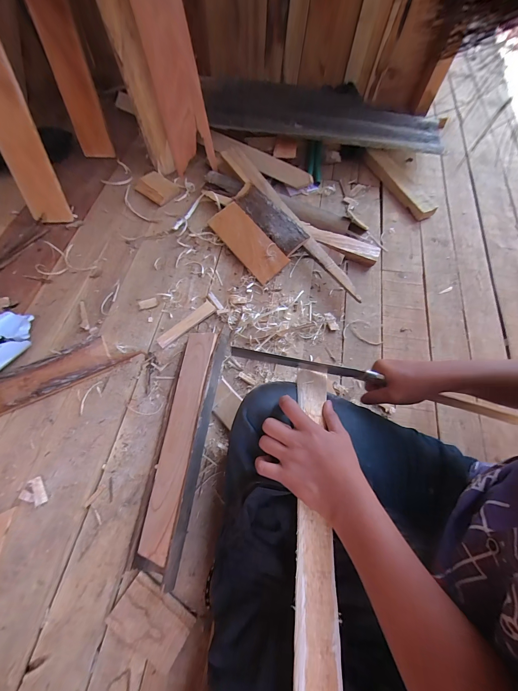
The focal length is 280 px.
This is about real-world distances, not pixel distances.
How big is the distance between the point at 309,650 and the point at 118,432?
44.8 cm

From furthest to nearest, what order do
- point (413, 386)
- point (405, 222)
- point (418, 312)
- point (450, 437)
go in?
point (405, 222)
point (418, 312)
point (450, 437)
point (413, 386)

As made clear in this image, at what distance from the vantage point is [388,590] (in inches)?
9.97

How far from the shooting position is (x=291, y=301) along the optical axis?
685mm

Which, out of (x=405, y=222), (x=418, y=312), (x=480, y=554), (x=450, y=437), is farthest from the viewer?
(x=405, y=222)

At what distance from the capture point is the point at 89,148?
907 millimetres

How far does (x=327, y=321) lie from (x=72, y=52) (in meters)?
0.967

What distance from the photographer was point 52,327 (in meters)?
0.642

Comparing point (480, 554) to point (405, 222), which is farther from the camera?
point (405, 222)

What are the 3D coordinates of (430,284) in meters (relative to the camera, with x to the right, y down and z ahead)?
(0.445, -0.159, 0.732)

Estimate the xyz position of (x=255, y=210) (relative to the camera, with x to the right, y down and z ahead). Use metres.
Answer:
(-0.010, -0.365, 0.762)

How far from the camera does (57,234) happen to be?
0.754 metres

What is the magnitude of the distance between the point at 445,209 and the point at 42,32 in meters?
1.185

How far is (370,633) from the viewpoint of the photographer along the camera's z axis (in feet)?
1.017

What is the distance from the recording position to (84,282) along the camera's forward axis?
0.701m

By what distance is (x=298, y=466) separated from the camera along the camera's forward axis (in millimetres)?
329

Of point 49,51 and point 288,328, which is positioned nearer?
point 288,328

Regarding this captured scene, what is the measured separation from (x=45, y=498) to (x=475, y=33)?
6.572ft

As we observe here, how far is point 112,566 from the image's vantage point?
1.511ft

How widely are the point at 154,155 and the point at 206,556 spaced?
103.9 centimetres

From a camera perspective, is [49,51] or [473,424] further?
[49,51]

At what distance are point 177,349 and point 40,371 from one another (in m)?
0.273

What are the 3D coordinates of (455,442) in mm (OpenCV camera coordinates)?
(401, 199, 575)
